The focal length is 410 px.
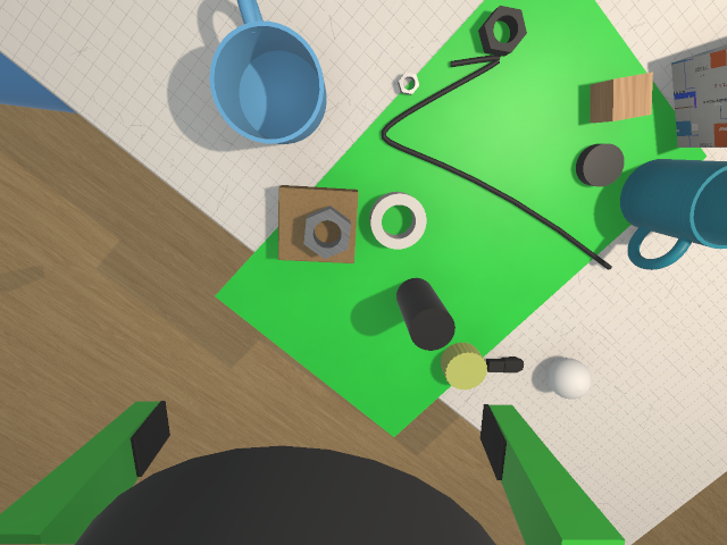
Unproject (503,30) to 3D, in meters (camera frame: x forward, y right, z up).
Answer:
(0.357, 0.122, 0.210)

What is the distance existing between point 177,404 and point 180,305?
0.349 meters

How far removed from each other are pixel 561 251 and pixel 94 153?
118.9 centimetres

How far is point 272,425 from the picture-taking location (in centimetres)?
138.9

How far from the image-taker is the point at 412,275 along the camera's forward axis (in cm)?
41.8

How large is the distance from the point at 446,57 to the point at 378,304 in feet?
0.781

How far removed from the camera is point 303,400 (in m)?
1.367

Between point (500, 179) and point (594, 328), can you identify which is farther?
point (594, 328)

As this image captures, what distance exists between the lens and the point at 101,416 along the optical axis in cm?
134.0

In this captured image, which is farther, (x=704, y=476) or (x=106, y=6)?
(x=704, y=476)

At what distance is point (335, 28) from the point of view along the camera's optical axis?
0.350 metres

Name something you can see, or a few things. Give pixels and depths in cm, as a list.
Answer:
- cap (464, 366): 42.6 cm
- nut (318, 243): 36.3 cm
- mug (267, 81): 35.5 cm
- cylinder (425, 315): 34.2 cm

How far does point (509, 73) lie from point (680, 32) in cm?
15.7

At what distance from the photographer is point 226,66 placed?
0.306 m

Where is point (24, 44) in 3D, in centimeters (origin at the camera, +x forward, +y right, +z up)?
(34.0, -28.0, 18.8)

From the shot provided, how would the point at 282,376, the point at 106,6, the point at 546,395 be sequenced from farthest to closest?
1. the point at 282,376
2. the point at 546,395
3. the point at 106,6

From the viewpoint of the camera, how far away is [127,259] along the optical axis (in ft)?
3.923

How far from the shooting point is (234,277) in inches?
16.05
